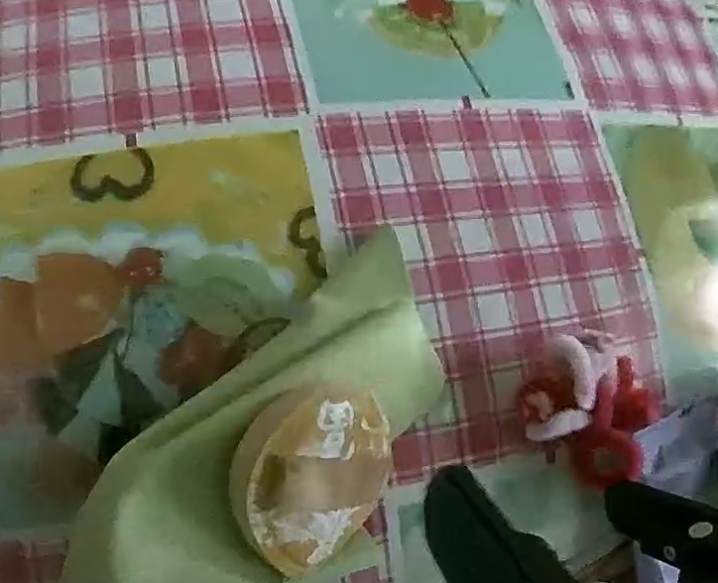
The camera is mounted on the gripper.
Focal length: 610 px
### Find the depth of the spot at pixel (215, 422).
Roughly 14.3 centimetres

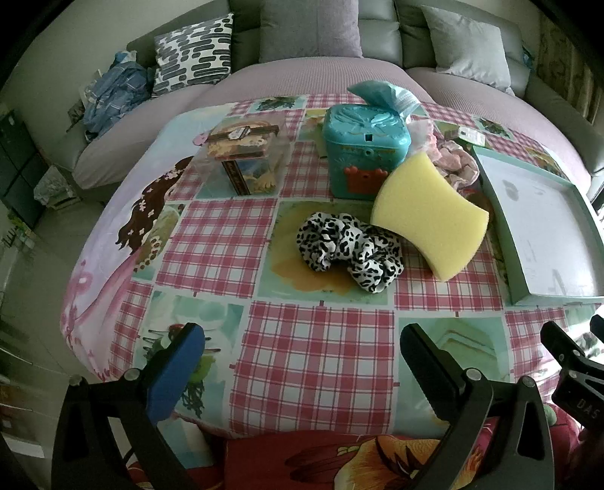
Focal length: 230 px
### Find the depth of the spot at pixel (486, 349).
Roughly 14.4 centimetres

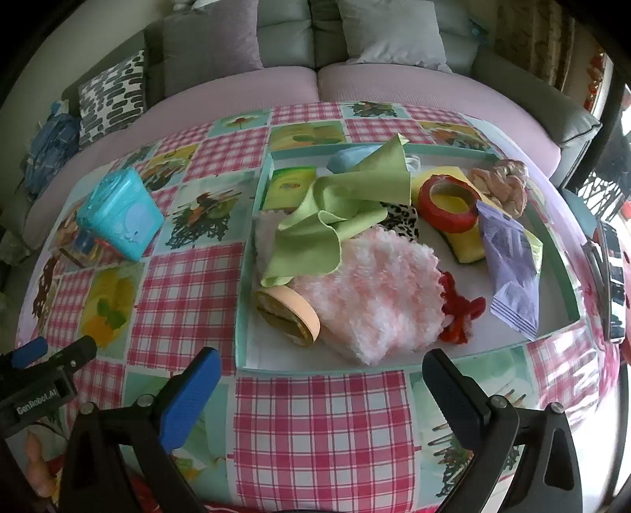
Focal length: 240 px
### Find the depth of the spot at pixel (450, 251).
Roughly 19.4 centimetres

